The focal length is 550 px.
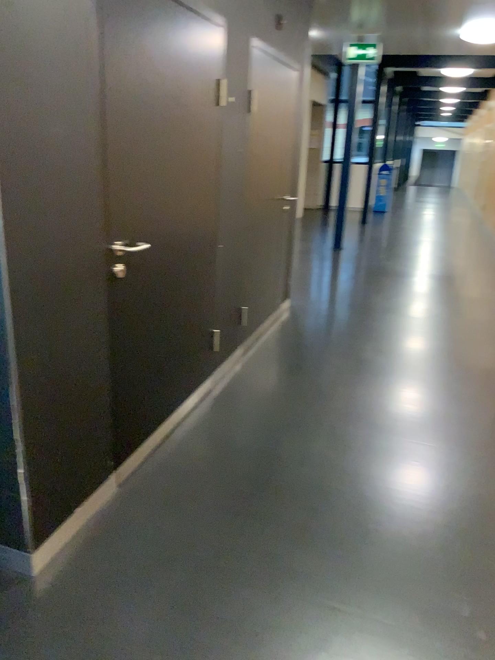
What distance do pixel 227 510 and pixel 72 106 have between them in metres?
1.58

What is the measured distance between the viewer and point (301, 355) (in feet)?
12.6

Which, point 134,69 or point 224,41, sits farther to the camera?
point 224,41

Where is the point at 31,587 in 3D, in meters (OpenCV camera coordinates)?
(-0.70, 0.86, 1.78)

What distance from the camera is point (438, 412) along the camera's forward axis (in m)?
3.12

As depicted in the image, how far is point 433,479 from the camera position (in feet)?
8.12

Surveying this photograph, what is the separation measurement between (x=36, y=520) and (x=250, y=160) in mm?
2458

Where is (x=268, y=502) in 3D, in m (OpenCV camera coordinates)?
(0.09, 0.75, 2.27)

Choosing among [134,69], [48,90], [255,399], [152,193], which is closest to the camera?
[48,90]

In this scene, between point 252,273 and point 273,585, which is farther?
point 252,273

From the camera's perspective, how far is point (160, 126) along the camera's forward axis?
224cm

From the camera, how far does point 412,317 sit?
479cm

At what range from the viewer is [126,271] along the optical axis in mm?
2145

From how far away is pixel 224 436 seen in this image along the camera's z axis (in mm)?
2785

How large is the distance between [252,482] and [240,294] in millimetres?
1512

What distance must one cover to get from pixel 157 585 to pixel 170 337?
1146mm

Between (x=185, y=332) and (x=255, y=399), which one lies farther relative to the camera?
(x=255, y=399)

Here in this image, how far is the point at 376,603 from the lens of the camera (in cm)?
178

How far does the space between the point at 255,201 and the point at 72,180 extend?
79.7 inches

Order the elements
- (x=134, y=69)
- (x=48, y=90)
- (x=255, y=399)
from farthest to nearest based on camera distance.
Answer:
(x=255, y=399) → (x=134, y=69) → (x=48, y=90)

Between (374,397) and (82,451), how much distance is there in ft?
6.12

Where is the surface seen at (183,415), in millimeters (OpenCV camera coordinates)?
(-335, 488, 2893)

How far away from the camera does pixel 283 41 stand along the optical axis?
378cm
